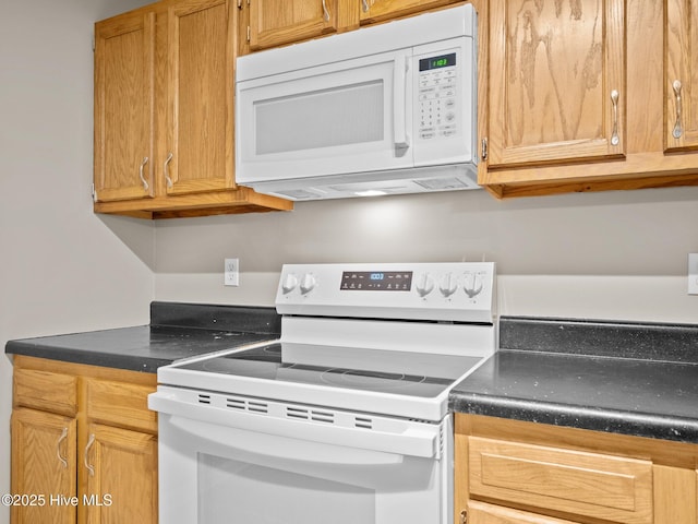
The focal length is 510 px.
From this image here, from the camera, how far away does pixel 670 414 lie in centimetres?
94

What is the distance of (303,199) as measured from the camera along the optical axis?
196cm

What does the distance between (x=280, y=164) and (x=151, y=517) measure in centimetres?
115

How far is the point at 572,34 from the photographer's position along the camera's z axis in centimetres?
131

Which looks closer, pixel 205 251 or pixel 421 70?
pixel 421 70

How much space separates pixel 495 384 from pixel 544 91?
0.77 meters

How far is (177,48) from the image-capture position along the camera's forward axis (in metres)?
1.90

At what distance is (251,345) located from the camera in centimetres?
181

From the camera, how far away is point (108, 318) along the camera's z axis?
216cm

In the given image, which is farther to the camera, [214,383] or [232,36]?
[232,36]

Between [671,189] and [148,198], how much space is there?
1776mm

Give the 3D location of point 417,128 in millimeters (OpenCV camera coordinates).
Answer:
(192, -377, 1436)

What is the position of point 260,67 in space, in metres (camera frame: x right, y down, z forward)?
(-0.29, -0.64, 1.68)

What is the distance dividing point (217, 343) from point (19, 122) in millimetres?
1069

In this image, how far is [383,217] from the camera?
187 cm

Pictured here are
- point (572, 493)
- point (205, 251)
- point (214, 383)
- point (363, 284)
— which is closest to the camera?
point (572, 493)

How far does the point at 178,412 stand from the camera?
1.37 m

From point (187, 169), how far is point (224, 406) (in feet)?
3.10

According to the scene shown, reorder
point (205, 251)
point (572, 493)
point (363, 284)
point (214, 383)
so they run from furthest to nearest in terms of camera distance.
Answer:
point (205, 251)
point (363, 284)
point (214, 383)
point (572, 493)

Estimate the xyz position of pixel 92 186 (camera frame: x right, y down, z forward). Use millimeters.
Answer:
(-1056, -312, 2094)

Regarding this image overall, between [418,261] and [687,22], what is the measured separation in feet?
3.25

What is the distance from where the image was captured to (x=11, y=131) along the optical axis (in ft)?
5.95

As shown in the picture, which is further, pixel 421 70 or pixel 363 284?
pixel 363 284
